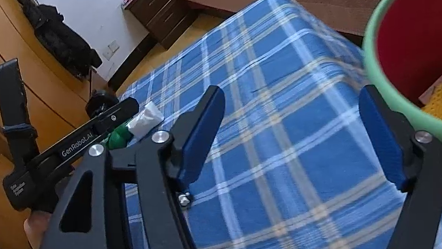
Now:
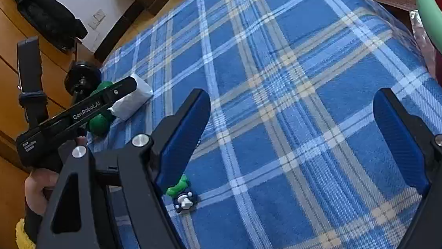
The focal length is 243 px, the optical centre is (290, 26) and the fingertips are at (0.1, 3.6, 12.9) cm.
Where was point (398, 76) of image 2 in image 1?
[340, 111]
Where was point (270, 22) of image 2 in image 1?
[254, 67]
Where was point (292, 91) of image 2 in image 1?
[265, 120]
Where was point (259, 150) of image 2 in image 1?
[239, 163]
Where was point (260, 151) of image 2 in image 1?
[239, 164]
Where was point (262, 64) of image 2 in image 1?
[246, 100]
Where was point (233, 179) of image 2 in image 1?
[219, 183]
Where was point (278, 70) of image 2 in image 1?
[256, 104]
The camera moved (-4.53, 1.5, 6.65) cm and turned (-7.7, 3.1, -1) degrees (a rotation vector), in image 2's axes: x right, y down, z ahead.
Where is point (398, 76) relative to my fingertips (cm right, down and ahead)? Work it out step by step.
Same point in image 1: (340, 111)
Lens distortion: too large to triangulate
Estimated depth ≈ 16.5 cm
Right of the camera ≈ 8.0 cm
Down from the camera ≈ 3.7 cm
Offset = (right, down, depth) - fingertips = (8.0, 3.7, 16.5) - (0.1, 3.6, 12.9) = (7.9, 0.1, 3.6) cm
Would closing now pinch that exact spot? no
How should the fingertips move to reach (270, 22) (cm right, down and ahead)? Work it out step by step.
Same point in image 1: (254, 67)
Lens distortion: small
With the camera's turn undone = (254, 67) rotated by (7.7, -3.1, 1) degrees = (241, 33)
Parallax in x = 241 - 270 = -29 px
Pixels from centre = 241 - 290 = -49 px
Depth = (focal length · move right - pixels from centre · move ahead) / parallax = (243 · (-4.53) - (-49) · 6.65) / (-29) = (-1100.79 - (-325.85)) / (-29) = -774.94 / (-29) = 26.7 cm
Right of the camera = (x - centre x) · depth / focal length = (270 - 290) · 26.7 / 243 = -2.2 cm
Down from the camera = (y - centre y) · depth / focal length = (22 - 26) · 26.7 / 243 = -0.4 cm
Offset = (right, down, depth) - fingertips = (-2.2, -0.4, 26.7) - (0.1, 3.6, 12.9) = (-2.3, -4.0, 13.8) cm
Would closing now pinch that exact spot? no
